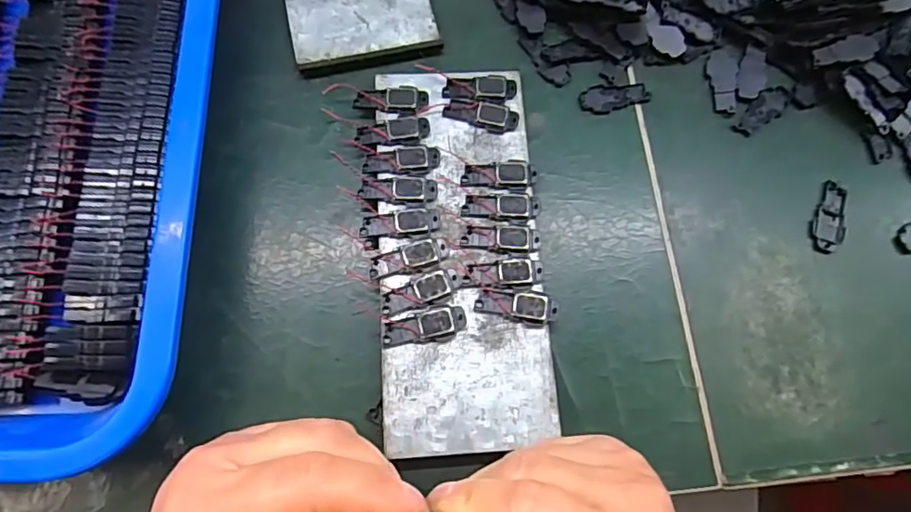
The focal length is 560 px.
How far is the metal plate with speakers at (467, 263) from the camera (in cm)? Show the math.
Edges: (438, 72), (475, 454)
Actual size ≈ 19.0 cm
Apparent size = √((475 − 438)² + (454 − 72)²) = 384 px
Distance from the camera = focal length × actual size / apparent size = 560 × 19.0 / 384 = 27.7 cm
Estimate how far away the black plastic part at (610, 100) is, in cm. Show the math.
Edges: (577, 100), (651, 97)
Actual size ≈ 4.1 cm
Apparent size = √((651 − 577)² + (100 − 97)²) = 74 px
Distance from the camera = focal length × actual size / apparent size = 560 × 4.1 / 74 = 31.0 cm
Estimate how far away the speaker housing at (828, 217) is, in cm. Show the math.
Edges: (842, 186), (820, 252)
Actual size ≈ 3.7 cm
Apparent size = √((842 − 820)² + (252 − 186)²) = 70 px
Distance from the camera = focal length × actual size / apparent size = 560 × 3.7 / 70 = 29.6 cm
